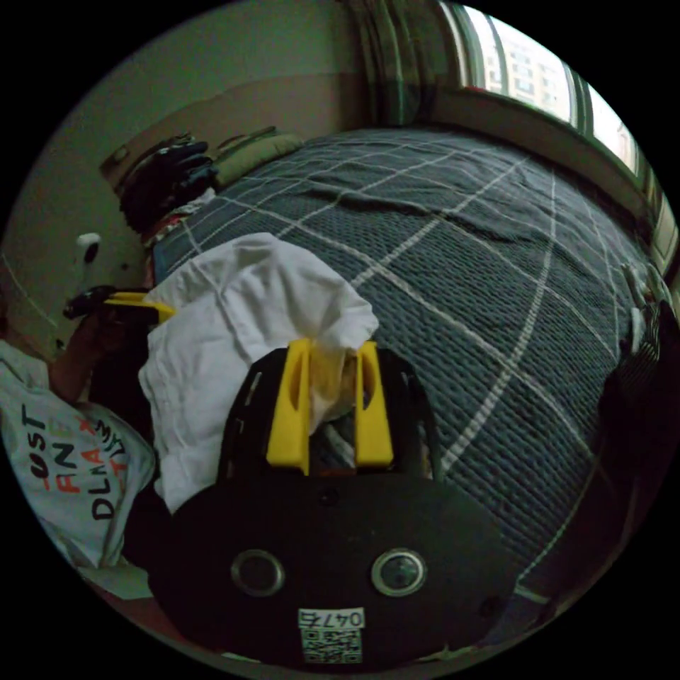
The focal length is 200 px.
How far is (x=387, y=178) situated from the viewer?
37.0 cm

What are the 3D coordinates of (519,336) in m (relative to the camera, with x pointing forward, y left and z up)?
(0.175, -0.201, 0.012)

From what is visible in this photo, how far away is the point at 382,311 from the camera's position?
211mm

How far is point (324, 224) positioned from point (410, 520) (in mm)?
367

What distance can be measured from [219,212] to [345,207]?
42.4cm

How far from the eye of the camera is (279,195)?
41.0 centimetres

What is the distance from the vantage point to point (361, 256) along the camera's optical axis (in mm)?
254

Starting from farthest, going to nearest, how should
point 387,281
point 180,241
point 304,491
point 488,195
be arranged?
1. point 180,241
2. point 488,195
3. point 387,281
4. point 304,491

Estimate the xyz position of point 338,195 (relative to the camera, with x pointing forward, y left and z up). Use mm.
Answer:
(350, 9, 318)

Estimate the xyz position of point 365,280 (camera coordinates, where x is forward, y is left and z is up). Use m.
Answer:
(0.233, -0.027, 0.081)

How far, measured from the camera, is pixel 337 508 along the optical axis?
0.042m

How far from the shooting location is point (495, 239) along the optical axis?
245mm

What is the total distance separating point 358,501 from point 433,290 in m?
0.228

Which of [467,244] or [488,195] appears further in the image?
[488,195]

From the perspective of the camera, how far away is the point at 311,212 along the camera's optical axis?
33.0cm

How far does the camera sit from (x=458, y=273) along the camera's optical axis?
0.224 meters

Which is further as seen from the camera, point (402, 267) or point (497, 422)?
point (402, 267)

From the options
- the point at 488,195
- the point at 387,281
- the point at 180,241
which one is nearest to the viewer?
the point at 387,281

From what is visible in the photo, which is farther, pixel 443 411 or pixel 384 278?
pixel 384 278

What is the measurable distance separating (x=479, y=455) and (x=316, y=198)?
0.499 metres

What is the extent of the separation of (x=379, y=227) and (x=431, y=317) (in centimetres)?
17.9

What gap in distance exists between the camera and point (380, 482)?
0.158ft

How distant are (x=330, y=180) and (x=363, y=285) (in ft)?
1.279
